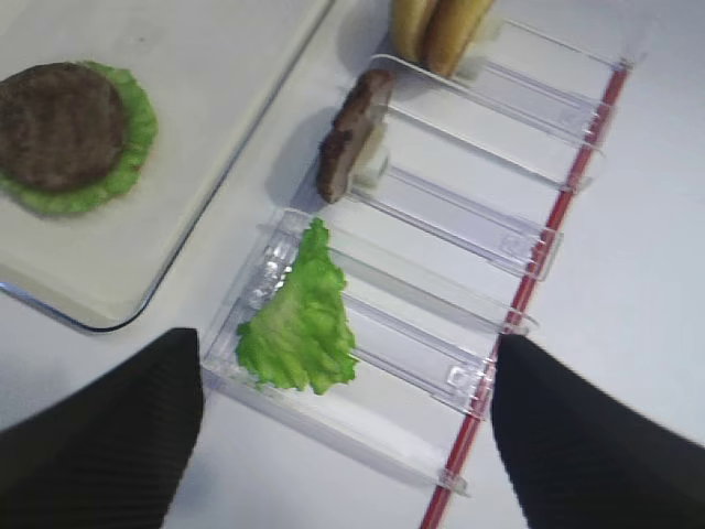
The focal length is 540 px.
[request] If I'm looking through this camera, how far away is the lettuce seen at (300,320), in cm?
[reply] approximately 30.2 centimeters
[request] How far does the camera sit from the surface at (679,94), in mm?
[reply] approximately 422 millimeters
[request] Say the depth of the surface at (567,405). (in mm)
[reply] approximately 88 millimeters
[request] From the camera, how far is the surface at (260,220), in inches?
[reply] approximately 15.3 inches
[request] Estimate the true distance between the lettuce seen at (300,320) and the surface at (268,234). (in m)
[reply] approximately 0.104 meters
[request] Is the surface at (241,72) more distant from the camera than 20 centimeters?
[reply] yes
